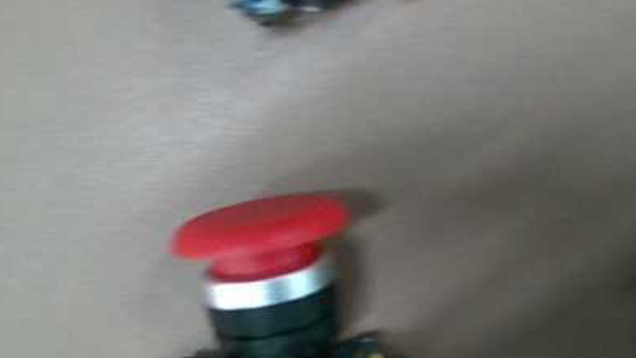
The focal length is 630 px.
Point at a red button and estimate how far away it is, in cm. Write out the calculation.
Pixel: (256, 238)
Opposite edges: (176, 255), (346, 221)
Size in pixels = sqrt((346 - 176)**2 + (255 - 221)**2) = 173 px
Physical size ~ 3.7 cm
Depth = focal length * physical size / size in pixels = 630 * 3.7 / 173 = 13.5 cm
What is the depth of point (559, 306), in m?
0.155
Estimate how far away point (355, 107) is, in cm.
15.5
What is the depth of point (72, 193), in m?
0.159
